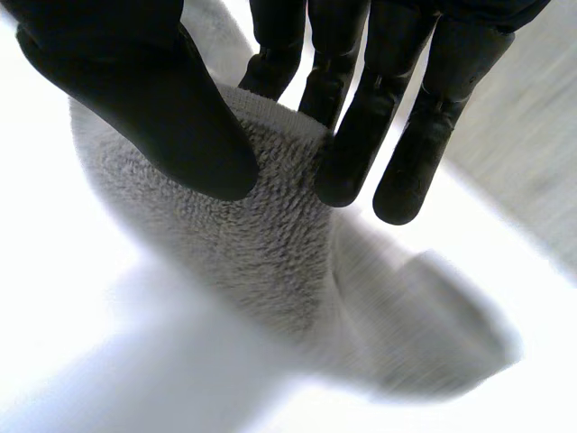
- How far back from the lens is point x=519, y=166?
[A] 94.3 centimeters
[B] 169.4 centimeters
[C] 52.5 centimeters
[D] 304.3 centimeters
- C
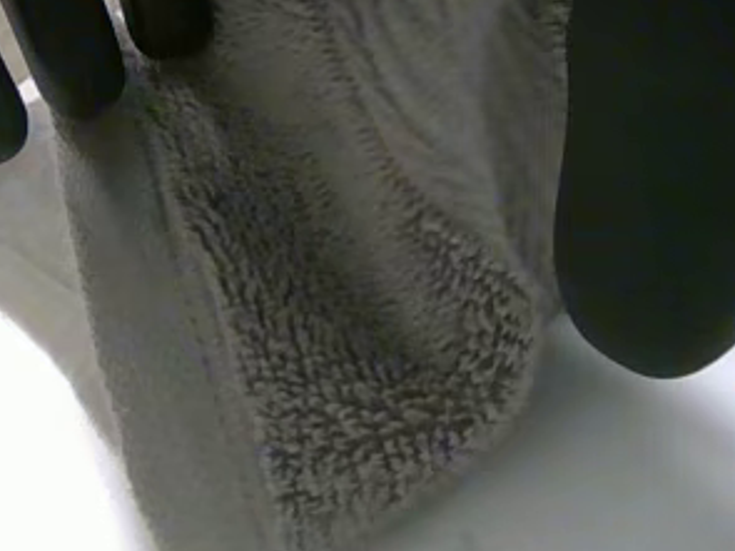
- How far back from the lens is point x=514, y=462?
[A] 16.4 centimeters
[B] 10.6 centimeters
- A
